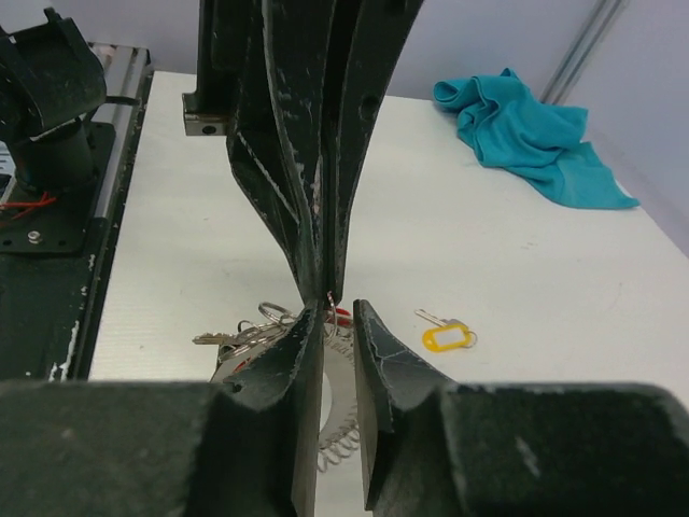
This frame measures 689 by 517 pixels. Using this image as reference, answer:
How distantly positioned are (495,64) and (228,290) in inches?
24.98

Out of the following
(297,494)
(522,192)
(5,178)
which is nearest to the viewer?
(297,494)

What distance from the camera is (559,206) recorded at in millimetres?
575

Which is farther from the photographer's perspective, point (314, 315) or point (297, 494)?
point (314, 315)

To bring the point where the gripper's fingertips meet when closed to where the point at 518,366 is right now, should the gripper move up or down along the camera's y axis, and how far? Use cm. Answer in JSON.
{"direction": "down", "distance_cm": 8.2}

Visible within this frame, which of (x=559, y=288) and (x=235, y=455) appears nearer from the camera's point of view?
(x=235, y=455)

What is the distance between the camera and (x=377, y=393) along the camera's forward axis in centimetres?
7.3

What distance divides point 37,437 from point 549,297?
0.490 meters

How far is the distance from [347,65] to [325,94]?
13 mm

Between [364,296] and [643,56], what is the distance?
0.607 m

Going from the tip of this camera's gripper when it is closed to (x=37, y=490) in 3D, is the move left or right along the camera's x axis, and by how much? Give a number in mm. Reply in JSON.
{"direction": "left", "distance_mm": 20}

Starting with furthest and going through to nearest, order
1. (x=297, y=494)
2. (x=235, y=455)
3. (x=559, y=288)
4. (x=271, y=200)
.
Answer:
(x=559, y=288), (x=271, y=200), (x=297, y=494), (x=235, y=455)

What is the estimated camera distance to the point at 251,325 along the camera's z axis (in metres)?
0.357

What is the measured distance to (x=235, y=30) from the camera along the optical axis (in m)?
0.135

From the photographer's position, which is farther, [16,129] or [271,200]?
[16,129]

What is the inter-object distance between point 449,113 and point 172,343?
557mm

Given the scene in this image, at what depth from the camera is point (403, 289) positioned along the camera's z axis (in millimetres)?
420

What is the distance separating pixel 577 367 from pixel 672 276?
242 mm

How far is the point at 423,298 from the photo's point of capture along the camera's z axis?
1.366ft

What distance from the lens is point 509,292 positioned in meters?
0.447

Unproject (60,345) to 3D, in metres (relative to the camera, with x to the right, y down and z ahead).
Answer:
(-0.212, 0.064, 0.312)

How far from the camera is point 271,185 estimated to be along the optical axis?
0.180 metres

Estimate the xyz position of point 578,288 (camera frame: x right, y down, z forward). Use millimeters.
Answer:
(267, 32, 475)

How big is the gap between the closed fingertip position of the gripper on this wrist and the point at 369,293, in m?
0.260

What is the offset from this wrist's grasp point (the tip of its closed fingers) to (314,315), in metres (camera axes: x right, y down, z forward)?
(-0.007, -0.001, -0.025)

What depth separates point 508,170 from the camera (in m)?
0.605

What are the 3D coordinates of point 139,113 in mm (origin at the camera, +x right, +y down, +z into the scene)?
(-255, -182, 520)
